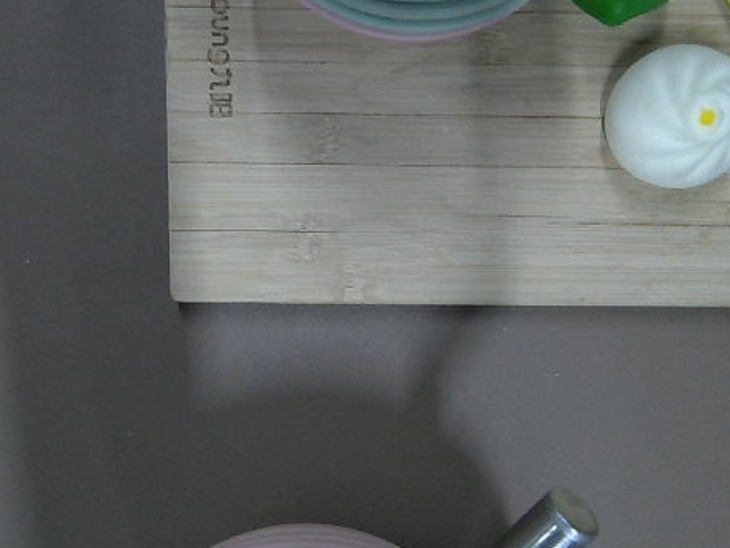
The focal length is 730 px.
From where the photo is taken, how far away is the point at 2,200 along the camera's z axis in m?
0.332

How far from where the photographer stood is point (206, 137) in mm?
319

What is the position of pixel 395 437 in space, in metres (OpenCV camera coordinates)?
(0.014, 0.080, 0.362)

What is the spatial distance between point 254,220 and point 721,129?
0.197 meters

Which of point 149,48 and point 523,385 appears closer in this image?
point 149,48

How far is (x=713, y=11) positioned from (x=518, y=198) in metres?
0.116

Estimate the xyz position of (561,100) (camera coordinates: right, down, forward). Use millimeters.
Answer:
(87, -77, 324)

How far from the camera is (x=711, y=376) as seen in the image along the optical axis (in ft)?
1.186

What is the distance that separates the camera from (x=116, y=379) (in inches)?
13.82

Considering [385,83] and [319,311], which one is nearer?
[385,83]

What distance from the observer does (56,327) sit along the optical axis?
0.345m

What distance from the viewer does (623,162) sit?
31.5 centimetres

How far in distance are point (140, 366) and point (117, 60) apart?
0.471 feet

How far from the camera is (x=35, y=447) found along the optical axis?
0.356 m

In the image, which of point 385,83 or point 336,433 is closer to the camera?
point 385,83

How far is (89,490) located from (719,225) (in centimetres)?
32.3

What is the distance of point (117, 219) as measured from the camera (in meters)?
0.336

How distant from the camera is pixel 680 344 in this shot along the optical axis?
0.358m

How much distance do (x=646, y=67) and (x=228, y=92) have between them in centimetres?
17.6

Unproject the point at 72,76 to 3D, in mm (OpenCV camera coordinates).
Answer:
(-133, -89, 323)

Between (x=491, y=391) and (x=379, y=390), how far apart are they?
5.4 centimetres

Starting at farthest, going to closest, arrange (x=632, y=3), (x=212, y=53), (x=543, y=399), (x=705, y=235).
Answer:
1. (x=543, y=399)
2. (x=705, y=235)
3. (x=212, y=53)
4. (x=632, y=3)

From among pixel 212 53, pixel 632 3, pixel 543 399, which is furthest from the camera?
pixel 543 399
